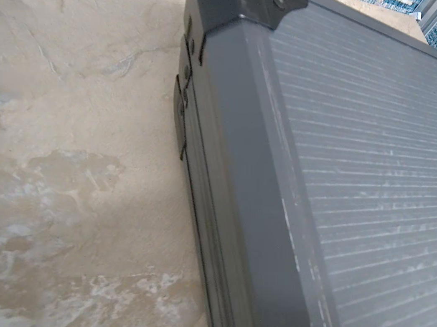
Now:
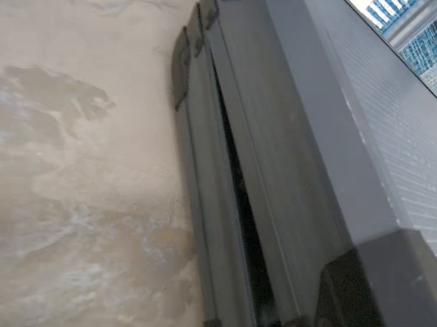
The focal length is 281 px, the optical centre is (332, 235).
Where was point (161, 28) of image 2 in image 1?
[168, 73]
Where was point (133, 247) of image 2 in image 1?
[148, 309]
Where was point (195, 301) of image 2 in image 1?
out of view
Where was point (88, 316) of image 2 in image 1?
out of view
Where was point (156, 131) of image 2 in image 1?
[166, 185]
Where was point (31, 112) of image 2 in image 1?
[53, 197]
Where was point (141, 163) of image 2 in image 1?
[152, 222]
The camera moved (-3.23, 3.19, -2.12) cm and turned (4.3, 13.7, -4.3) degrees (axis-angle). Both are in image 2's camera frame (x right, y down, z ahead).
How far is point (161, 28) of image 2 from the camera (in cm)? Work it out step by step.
Match in image 1: (168, 73)
Lens distortion: small, but non-square pixels can throw off triangulation
Depth by eye ≈ 19.2 cm
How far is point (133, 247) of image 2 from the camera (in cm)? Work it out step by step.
Match in image 1: (148, 309)
Lens distortion: small
Without the rotation = (148, 309) rotated by (-4.3, -13.7, 4.3) degrees = (17, 332)
Shift in x = 17 - 133 = -116 px
Pixels from centre = 17 - 332 = -315 px
Depth = (focal length × move right - pixels from centre × move ahead) / shift = (281 × (-3.23) - (-315) × (-2.12)) / (-116) = (-907.63 - 667.8) / (-116) = -1575.43 / (-116) = 13.6 cm
